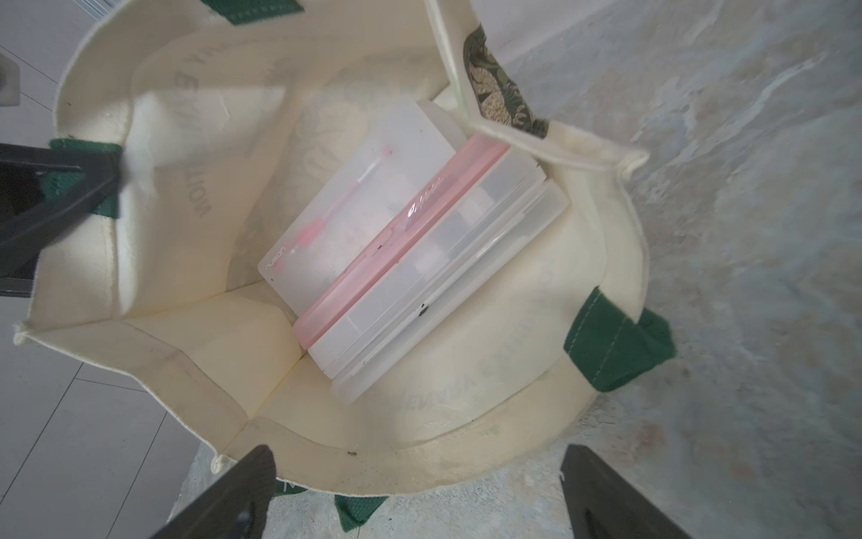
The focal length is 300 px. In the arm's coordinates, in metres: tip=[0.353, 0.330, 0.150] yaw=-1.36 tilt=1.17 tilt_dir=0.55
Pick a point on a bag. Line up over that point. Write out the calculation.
Bag: at (153, 336)
Spot straight below the gripper: (556, 479)
Gap right in the image ≈ -0.197 m
Gap up in the image ≈ 0.074 m
Image right, in the arm's axes = (cos(yaw), sin(yaw)) = (cos(-1.36), sin(-1.36)) = (0.209, -0.978)
Image up, in the arm's axes = (-sin(yaw), cos(yaw)) = (0.978, 0.209)
Move = gap right * image right + gap up * image up = -0.197 * (0.209, -0.978) + 0.074 * (0.978, 0.209) = (0.031, 0.208) m
Goal = tip + move = (0.353, 0.330) + (0.031, 0.208) = (0.384, 0.538) m
Length of the move = sqrt(0.031^2 + 0.208^2) = 0.210 m
Lined up before moving (within 0.02 m)? 0.210 >= 0.02, so no
